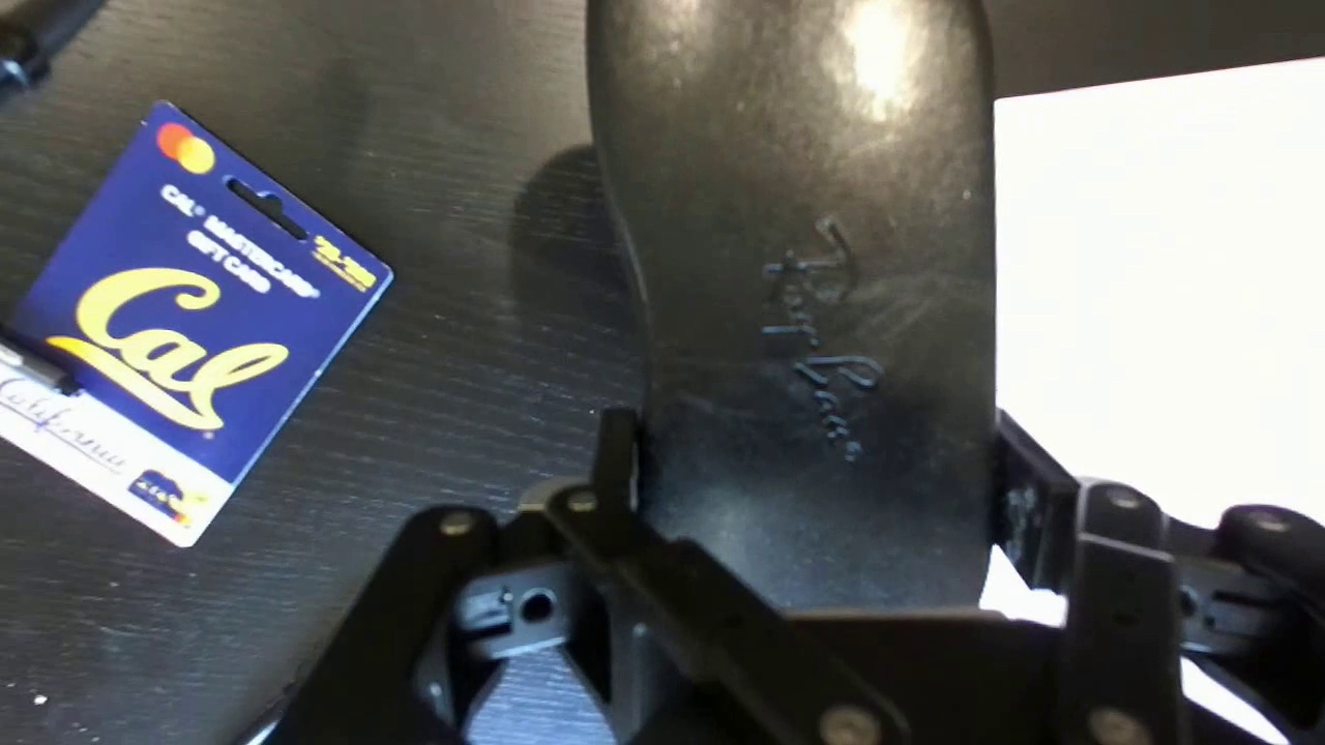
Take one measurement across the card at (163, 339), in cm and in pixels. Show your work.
Real size: about 13.5 cm
Opposite edges: (63, 475), (279, 184)
Size in the image = sqrt((279 - 63)^2 + (475 - 184)^2) = 362 px
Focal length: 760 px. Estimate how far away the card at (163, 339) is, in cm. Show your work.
Distance = focal length * real size / size in the image = 760 * 13.5 / 362 = 28.3 cm
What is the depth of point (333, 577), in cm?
30.2
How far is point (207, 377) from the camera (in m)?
0.277
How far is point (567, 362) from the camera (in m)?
0.292
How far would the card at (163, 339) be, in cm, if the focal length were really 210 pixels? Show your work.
Distance = focal length * real size / size in the image = 210 * 13.5 / 362 = 7.8 cm
